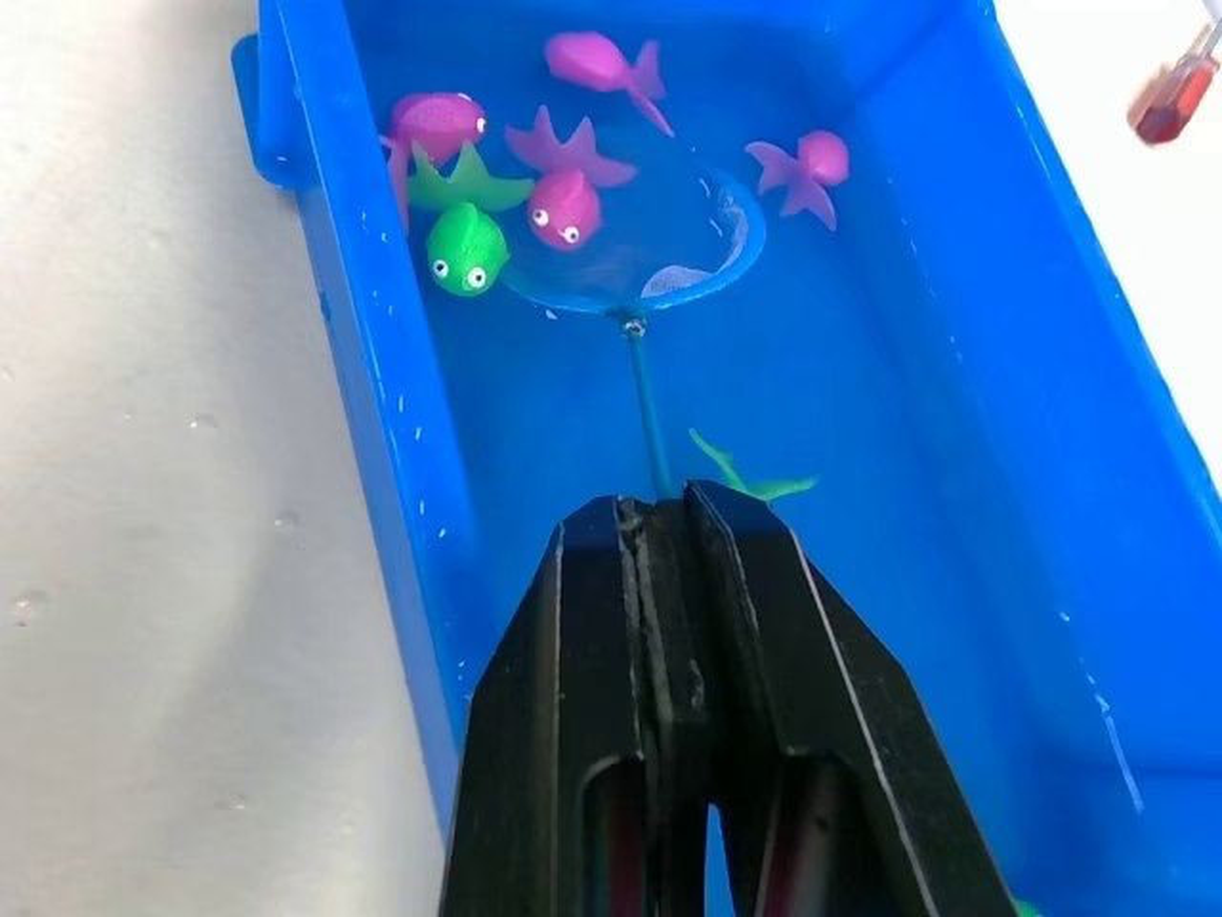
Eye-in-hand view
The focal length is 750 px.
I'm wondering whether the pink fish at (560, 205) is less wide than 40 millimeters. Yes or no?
Yes.
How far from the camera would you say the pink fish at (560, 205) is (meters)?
0.19 meters.
